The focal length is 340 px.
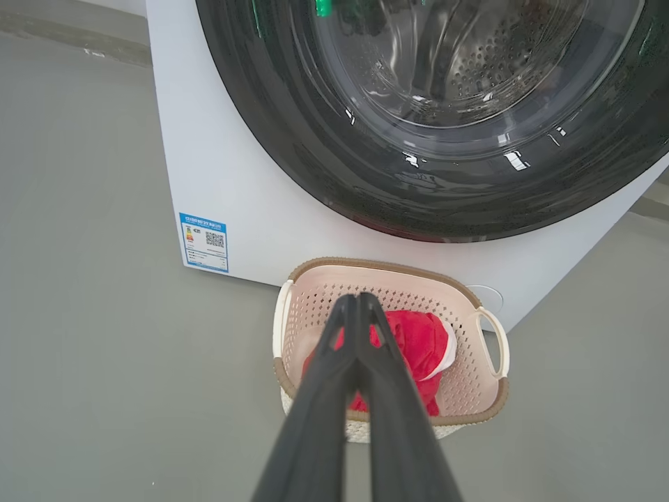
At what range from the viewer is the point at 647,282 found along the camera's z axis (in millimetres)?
824

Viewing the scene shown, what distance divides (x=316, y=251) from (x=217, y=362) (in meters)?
0.194

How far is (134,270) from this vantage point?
0.528 meters

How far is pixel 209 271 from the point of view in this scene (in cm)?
56.3

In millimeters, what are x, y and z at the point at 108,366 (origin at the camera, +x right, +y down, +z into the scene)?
(-269, 137, 428)

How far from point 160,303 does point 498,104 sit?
502 mm

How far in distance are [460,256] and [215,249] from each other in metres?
0.359

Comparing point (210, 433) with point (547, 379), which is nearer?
point (210, 433)

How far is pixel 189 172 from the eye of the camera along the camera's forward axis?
433mm

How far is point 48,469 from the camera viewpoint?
34.8 centimetres

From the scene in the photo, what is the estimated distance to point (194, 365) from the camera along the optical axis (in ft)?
1.480

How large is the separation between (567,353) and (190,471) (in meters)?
0.619

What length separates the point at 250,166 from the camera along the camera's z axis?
1.361 ft

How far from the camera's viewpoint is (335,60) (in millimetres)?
338

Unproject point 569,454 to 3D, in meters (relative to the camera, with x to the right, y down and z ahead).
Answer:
(0.334, 0.292, 0.457)

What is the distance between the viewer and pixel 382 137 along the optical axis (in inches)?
15.09

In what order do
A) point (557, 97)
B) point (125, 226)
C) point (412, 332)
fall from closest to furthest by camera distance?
point (557, 97), point (412, 332), point (125, 226)

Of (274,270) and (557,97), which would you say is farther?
(274,270)

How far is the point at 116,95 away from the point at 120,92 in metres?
0.018

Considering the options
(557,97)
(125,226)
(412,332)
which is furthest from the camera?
(125,226)

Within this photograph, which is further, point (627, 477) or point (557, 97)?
point (627, 477)

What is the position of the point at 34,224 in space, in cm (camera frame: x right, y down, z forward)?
(-44.6, -3.9, 53.4)

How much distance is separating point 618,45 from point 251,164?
388 millimetres
